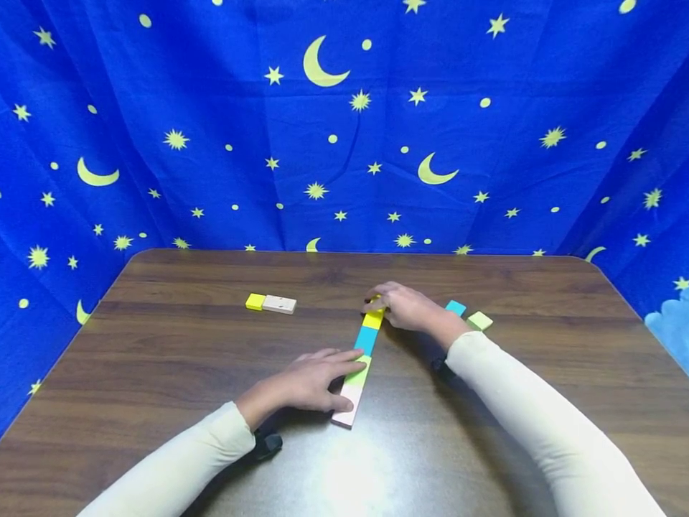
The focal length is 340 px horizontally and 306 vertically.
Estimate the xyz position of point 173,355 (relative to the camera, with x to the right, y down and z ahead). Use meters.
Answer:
(-0.288, 0.184, 0.546)

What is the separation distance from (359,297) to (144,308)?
41.5cm

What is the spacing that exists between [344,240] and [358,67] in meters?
0.36

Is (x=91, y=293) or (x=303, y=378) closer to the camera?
(x=303, y=378)

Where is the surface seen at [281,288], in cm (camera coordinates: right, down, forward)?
(-12.6, 6.7, 67.1)

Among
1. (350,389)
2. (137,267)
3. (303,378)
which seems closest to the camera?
(303,378)

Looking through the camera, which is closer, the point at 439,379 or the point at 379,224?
the point at 439,379

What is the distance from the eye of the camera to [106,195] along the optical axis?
0.63 meters

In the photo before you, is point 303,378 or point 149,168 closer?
point 303,378

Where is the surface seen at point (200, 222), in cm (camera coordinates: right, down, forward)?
(-30.9, -8.7, 69.9)

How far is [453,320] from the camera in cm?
50.8

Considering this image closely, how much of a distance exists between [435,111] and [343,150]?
6.27 inches

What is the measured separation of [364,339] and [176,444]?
0.32 meters

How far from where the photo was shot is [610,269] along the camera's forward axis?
0.73 meters

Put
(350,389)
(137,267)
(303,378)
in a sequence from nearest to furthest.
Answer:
(303,378) < (350,389) < (137,267)

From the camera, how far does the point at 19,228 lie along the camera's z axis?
452mm

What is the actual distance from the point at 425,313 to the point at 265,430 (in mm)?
290

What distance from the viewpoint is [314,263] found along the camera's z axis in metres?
0.74

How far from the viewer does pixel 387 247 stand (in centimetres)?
77.2

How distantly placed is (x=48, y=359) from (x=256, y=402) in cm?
39.7

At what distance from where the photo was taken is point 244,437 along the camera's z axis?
37.1cm

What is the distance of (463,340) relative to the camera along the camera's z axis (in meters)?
0.46

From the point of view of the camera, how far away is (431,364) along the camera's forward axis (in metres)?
0.55
